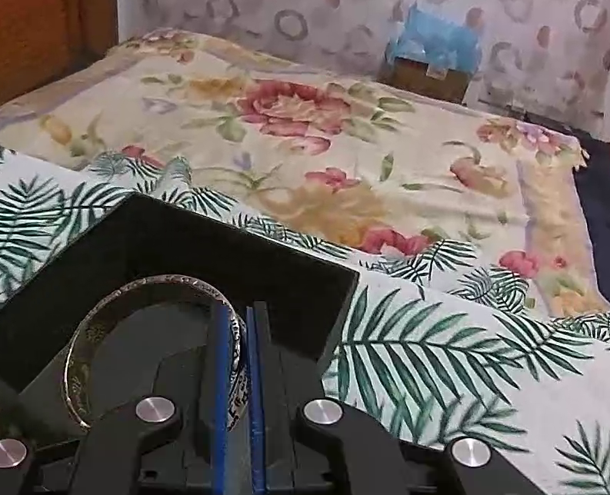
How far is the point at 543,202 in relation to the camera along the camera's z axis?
0.944 meters

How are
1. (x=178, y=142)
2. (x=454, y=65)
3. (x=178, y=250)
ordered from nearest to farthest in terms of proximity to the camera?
(x=178, y=250)
(x=178, y=142)
(x=454, y=65)

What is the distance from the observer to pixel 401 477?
0.067 metres

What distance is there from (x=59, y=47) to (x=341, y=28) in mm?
1215

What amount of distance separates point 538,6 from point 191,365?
203.1 centimetres

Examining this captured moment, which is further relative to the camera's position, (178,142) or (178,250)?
(178,142)

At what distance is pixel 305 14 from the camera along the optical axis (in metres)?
1.872

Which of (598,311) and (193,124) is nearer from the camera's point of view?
(598,311)

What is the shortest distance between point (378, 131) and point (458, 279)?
21.63 inches

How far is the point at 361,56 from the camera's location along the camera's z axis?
76.01 inches

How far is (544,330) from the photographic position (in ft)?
0.896

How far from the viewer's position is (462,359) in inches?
10.03

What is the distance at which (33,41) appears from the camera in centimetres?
98.4

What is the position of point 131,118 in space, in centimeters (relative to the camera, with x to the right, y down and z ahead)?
(-37.2, -27.6, 94.6)

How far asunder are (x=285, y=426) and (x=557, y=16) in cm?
204.7

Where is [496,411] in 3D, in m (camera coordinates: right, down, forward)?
(0.105, 0.089, 0.231)

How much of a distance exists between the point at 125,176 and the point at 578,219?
0.933m

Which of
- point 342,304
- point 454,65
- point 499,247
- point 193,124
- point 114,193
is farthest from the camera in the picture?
point 454,65

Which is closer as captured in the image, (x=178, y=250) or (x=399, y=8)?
(x=178, y=250)

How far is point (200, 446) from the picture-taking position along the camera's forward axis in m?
0.075

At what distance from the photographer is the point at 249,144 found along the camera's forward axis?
0.954 m

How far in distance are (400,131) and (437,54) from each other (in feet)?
2.813

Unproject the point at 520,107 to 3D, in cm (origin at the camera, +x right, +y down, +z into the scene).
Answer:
(94.5, -57.2, 183.2)
